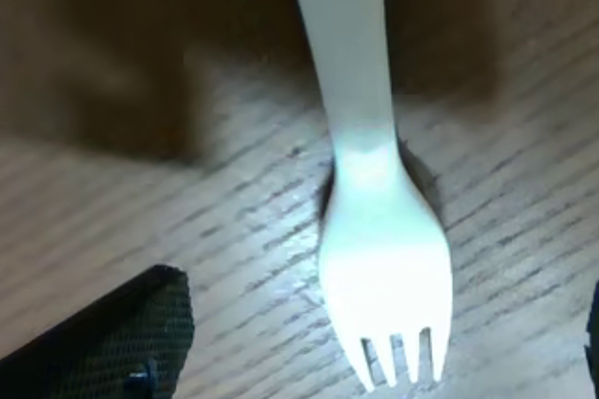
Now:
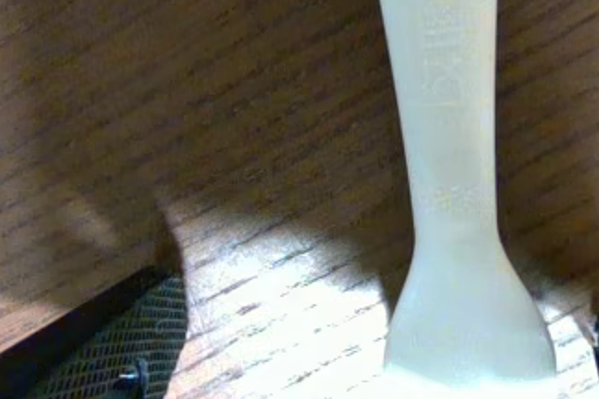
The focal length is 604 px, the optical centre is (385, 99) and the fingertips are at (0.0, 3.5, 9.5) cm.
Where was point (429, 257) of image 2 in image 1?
[347, 186]
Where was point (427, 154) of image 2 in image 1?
[338, 97]
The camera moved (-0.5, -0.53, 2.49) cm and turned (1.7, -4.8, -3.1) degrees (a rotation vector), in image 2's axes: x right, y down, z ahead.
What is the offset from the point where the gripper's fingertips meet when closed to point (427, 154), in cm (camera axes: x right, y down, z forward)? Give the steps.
Match in image 1: (338, 97)
Lens distortion: small
Corrected for the turn = (338, 97) rotated by (-1.7, 4.8, 3.1) degrees = (388, 114)
Parallax in y = 114 - 154 = -40 px
Pixels from centre = 114 - 99 = 15 px
Depth = (focal length * move down - pixels from centre * move ahead) / parallax = (604 * (-0.53) - 15 * 2.49) / (-40) = (-320.12 - 37.35) / (-40) = -357.47 / (-40) = 8.9 cm
Right of the camera = (x - centre x) * depth / focal length = (427 - 385) * 8.9 / 604 = 0.6 cm
Down from the camera = (y - centre y) * depth / focal length = (154 - 99) * 8.9 / 604 = 0.8 cm
Offset = (right, down, depth) - fingertips = (0.6, 0.8, 8.9) - (0.0, 3.5, 9.5) = (0.6, -2.7, -0.6) cm
Would the fingertips close on that exact spot? no
